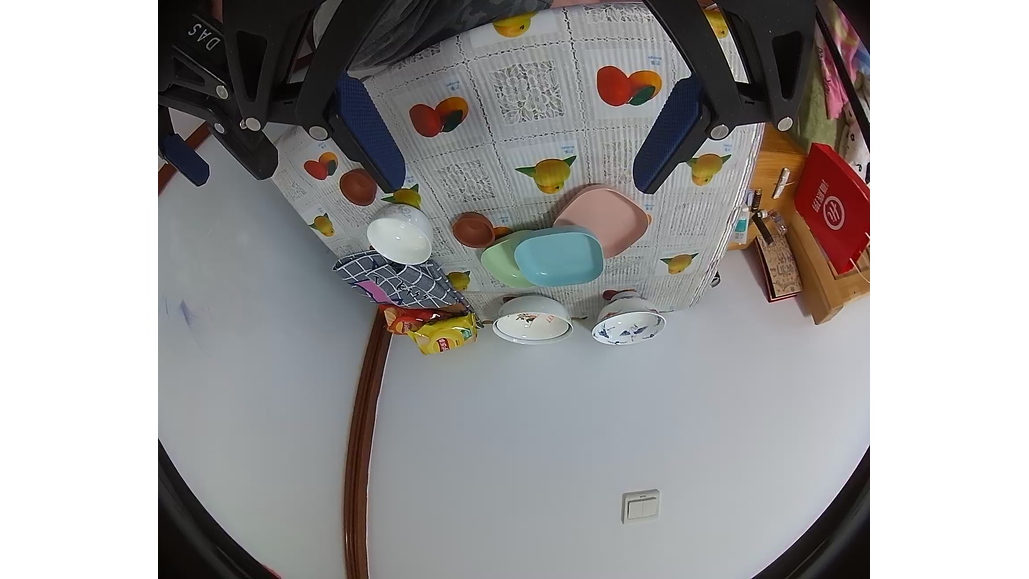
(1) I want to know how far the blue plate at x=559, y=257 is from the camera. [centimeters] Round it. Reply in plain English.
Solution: The blue plate at x=559, y=257 sits about 48 cm away.
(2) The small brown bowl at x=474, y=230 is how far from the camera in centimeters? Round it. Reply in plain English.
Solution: It's about 48 cm away.
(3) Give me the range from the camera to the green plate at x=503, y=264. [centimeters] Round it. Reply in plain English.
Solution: It's about 56 cm away.
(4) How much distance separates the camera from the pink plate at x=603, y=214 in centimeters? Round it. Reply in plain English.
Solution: The pink plate at x=603, y=214 sits about 43 cm away.
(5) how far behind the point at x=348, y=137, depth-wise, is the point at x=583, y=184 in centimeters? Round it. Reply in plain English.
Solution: That's about 32 cm.
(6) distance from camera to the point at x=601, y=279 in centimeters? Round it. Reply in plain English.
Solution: Maybe 58 cm.
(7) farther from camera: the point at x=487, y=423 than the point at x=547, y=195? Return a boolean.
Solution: true
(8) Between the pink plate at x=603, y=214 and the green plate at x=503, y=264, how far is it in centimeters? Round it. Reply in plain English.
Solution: It's about 23 cm.
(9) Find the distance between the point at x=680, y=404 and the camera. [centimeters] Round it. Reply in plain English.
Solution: Depth: 54 cm.
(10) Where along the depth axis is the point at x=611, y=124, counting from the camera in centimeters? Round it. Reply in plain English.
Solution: Depth: 30 cm.
